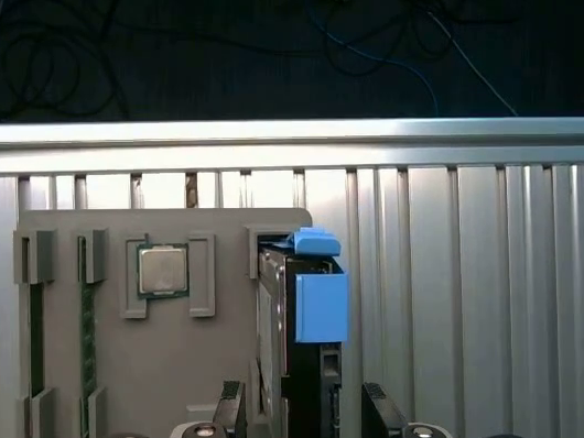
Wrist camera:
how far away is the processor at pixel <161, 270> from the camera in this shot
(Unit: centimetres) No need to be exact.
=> roughly 30 centimetres
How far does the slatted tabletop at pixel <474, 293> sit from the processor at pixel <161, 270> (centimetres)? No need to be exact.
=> roughly 24 centimetres
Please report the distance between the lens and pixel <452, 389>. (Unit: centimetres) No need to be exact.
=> roughly 34 centimetres
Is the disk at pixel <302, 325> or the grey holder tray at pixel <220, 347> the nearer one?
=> the disk
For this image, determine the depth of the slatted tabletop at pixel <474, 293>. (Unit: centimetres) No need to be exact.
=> roughly 34 centimetres
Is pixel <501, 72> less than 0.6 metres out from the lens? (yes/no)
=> no
